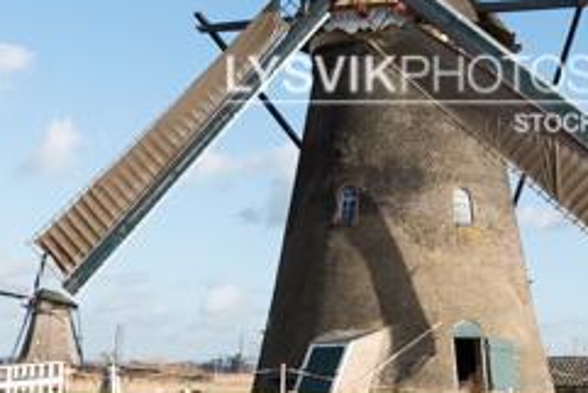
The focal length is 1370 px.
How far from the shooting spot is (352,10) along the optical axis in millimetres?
25658

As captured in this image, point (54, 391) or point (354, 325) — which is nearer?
point (354, 325)

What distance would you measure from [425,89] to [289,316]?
17.0 ft

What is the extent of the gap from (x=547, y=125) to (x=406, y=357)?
5.24 m

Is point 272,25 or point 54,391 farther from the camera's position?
point 54,391

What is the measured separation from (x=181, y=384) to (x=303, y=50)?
16.2 metres

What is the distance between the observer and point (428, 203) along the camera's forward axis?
2645 centimetres

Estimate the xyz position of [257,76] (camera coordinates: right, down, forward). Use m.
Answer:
(-0.67, -2.21, 25.49)

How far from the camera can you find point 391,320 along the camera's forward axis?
26169mm

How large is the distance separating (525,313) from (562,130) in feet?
15.7

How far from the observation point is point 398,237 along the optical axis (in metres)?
26.3

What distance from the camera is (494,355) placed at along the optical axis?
86.0 feet

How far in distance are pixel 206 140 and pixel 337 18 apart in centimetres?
341

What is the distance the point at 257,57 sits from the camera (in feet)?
83.4

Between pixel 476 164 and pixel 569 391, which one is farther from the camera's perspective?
pixel 569 391

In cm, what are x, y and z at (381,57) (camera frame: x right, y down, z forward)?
(168, -267, 2627)

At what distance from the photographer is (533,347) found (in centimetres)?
2720

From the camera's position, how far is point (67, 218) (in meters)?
25.1

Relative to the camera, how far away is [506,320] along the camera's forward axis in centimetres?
2662

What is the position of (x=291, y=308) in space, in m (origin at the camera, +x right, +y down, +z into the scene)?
(-0.03, 2.18, 27.13)

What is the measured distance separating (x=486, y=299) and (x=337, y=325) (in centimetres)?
290
